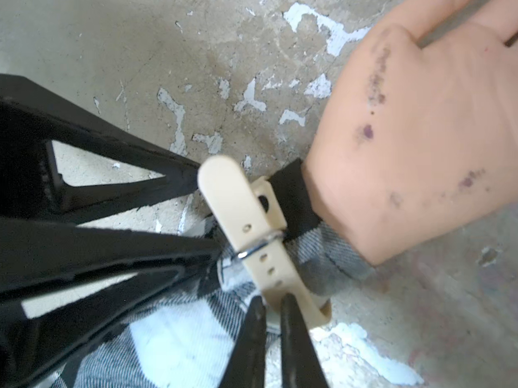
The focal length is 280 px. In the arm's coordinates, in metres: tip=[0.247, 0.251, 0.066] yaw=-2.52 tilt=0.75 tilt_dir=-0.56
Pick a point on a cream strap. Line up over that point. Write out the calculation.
Cream strap: pixel (254, 228)
Where the gripper would land: (271, 311)
Offset right in the picture ≈ -0.002 m
Offset up in the picture ≈ 0.026 m
Picture right, in the arm's axes = (cos(yaw), sin(yaw)) = (cos(-2.52), sin(-2.52)) = (-0.813, -0.582)
Picture up, in the arm's axes = (-sin(yaw), cos(yaw)) = (0.582, -0.813)
Move = offset right * picture right + offset up * picture up = -0.002 * (-0.813, -0.582) + 0.026 * (0.582, -0.813) = (0.017, -0.020) m
Target = tip + move = (0.247, 0.251) + (0.017, -0.020) = (0.264, 0.231) m
Length of the move = sqrt(0.017^2 + (-0.020)^2) = 0.026 m
Lined up already (within 0.02 m)? 0.026 >= 0.02, so no
